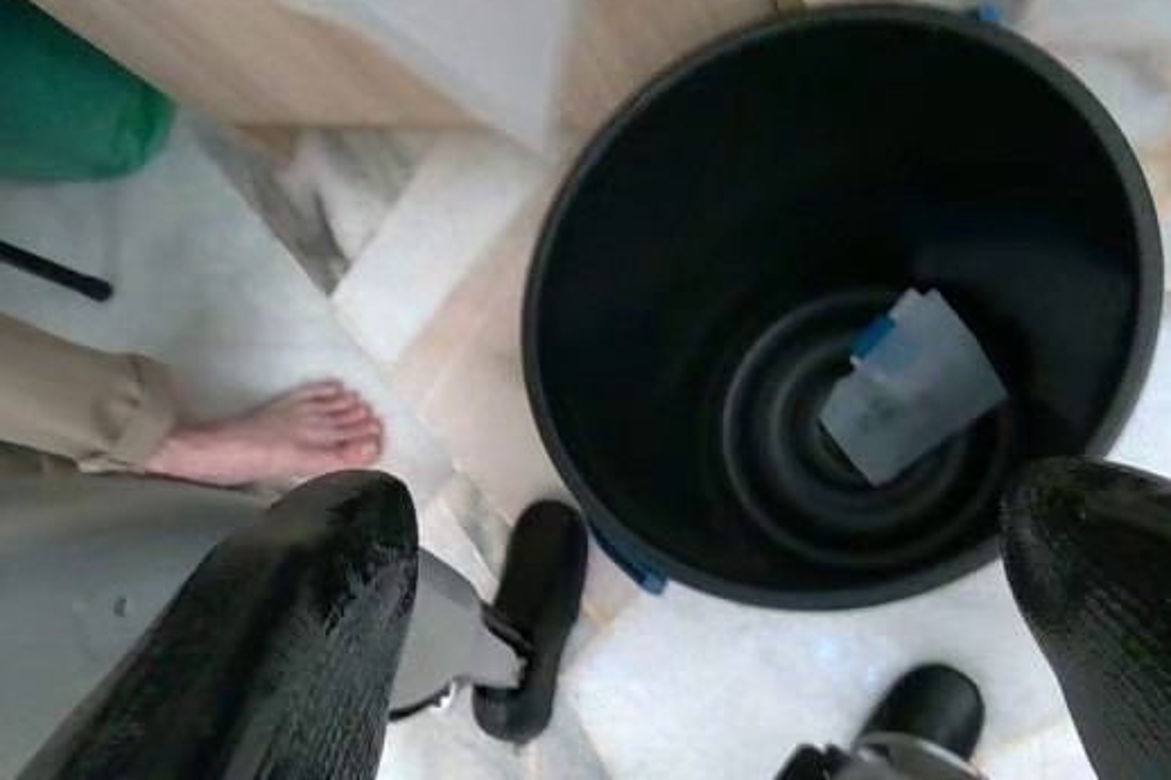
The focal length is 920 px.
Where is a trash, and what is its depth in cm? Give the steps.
Location: (925, 380)
Opposite edges: (831, 435), (970, 335)
Size in the image = √((970 − 831)² + (435 − 335)²) = 171 px
Physical size ≈ 11.6 cm
Depth = focal length × physical size / size in the image = 920 × 11.6 / 171 = 62.4 cm
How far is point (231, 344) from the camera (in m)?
0.90
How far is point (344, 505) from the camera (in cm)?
8.5
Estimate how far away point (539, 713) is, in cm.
70.6
